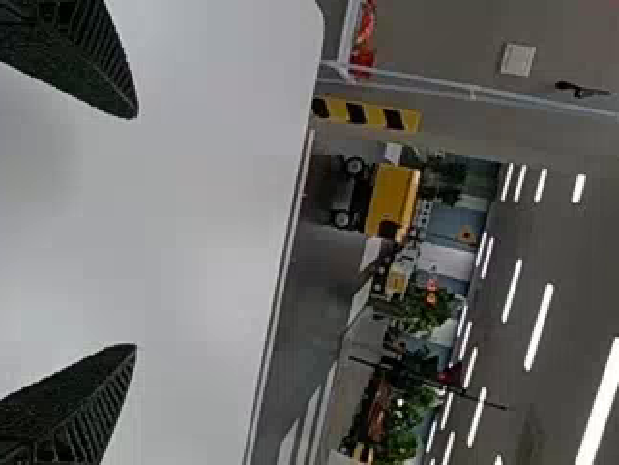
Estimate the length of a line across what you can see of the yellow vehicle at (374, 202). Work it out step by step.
True span ≈ 71.6 cm
Edge pixels: (368, 235), (382, 163)
Span in pixels = sqrt((382 - 368)^2 + (235 - 163)^2) = 73 px
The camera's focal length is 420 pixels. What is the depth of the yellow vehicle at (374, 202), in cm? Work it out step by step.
Depth = focal length * true span / span in pixels = 420 * 71.6 / 73 = 411.9 cm
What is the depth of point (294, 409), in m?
4.534
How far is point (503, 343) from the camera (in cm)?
789.3
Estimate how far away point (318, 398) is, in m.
5.580
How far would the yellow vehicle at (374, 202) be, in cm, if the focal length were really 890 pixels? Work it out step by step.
Depth = focal length * true span / span in pixels = 890 * 71.6 / 73 = 872.9 cm
